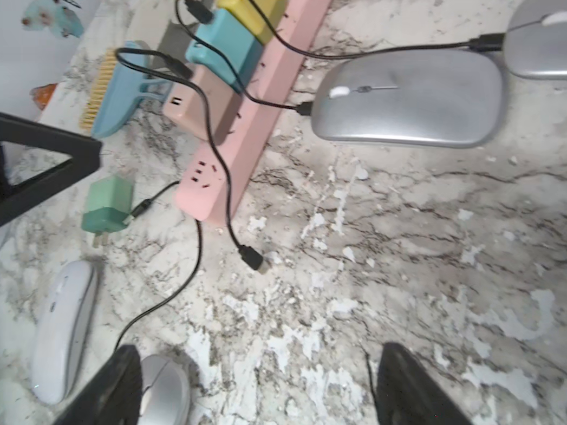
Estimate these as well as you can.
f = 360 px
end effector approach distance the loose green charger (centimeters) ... 22.2
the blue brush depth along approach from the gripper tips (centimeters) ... 36.6
